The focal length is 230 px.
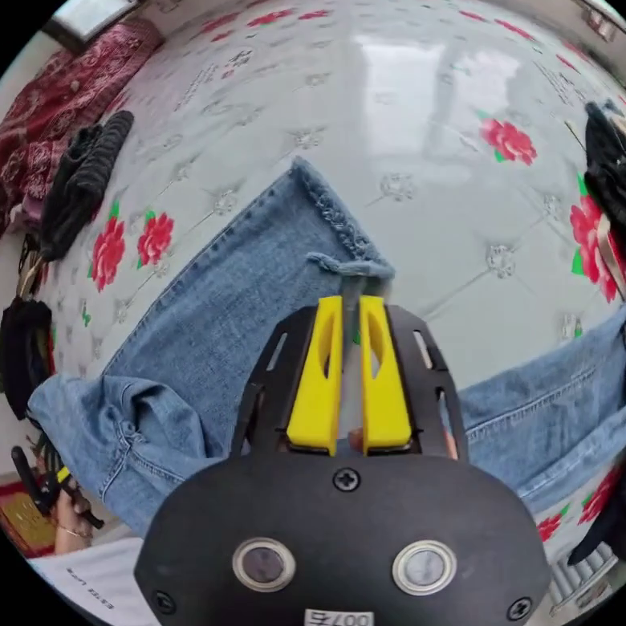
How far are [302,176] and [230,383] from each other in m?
0.217

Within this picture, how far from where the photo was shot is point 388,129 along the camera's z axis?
190 millimetres

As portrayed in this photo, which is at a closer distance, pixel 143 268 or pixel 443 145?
pixel 443 145

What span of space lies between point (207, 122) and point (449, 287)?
1.363ft

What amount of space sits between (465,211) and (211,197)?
281 mm

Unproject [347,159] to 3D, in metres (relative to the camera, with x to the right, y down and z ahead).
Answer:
(0.033, -0.158, 0.199)

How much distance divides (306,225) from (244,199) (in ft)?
0.283

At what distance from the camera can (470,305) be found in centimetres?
16.4

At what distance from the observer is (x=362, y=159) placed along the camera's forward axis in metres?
0.196

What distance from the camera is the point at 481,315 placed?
16.1cm

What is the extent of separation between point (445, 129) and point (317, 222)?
187 millimetres

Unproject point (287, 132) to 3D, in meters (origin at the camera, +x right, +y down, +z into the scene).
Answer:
(-0.036, -0.216, 0.221)

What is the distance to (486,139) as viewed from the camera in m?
0.160

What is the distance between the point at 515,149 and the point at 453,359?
0.258m

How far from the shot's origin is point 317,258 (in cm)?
19.4

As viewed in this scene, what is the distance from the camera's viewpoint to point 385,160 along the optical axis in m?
0.189

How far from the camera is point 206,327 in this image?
226 millimetres

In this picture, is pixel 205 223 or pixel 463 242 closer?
pixel 463 242

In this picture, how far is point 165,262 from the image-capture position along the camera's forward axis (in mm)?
254

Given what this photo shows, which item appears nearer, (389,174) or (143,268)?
(389,174)

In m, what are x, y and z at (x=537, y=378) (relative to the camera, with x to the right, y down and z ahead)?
(0.207, 0.064, 0.140)
